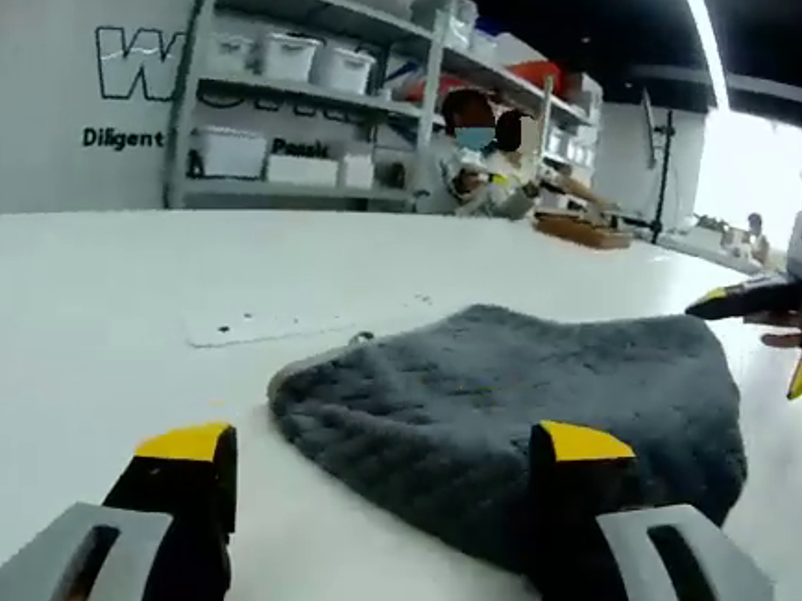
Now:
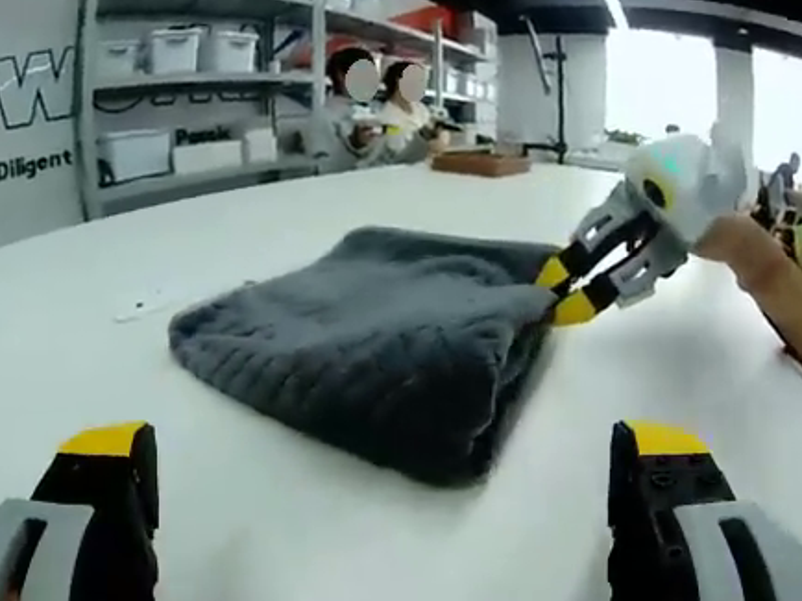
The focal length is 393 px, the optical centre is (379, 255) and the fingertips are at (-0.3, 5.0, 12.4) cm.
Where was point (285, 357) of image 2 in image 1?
[451, 455]
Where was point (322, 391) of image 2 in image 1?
[498, 503]
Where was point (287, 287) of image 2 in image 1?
[420, 352]
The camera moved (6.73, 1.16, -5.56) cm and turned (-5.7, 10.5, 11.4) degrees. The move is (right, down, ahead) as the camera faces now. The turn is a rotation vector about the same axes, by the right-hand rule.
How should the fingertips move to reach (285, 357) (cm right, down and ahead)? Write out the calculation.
Same point in image 1: (451, 455)
Lens distortion: too large to triangulate
Estimated depth ~ 20.8 cm
Right of the camera ~ -5.2 cm
Down from the camera ~ 5.6 cm
From the fingertips = (right, down, depth) - fingertips = (-5.2, 5.6, 20.8) - (-0.3, 5.0, 12.4) = (-4.9, 0.6, 8.4) cm
Is that point where the fingertips would close? no
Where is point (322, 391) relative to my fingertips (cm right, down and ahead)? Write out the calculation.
Same point in image 1: (498, 503)
Lens distortion: too large to triangulate
Estimated depth ~ 18.9 cm
Right of the camera ~ -2.9 cm
Down from the camera ~ 6.8 cm
From the fingertips = (right, down, depth) - fingertips = (-2.9, 6.8, 18.9) - (-0.3, 5.0, 12.4) = (-2.6, 1.8, 6.5) cm
Is that point where the fingertips would close? no
